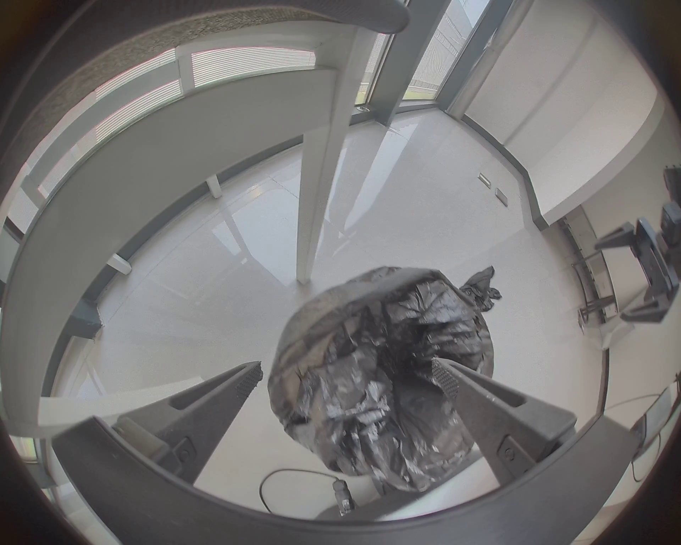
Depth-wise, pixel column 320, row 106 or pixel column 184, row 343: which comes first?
Pixel column 320, row 106, I think.
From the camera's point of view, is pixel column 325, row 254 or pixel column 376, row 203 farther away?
Farther: pixel column 376, row 203
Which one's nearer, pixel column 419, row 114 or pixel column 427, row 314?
Pixel column 427, row 314 is in front.
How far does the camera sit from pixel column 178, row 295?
I'd estimate 13.6 inches.
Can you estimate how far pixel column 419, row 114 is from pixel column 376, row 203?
They're about 51.9 inches apart.
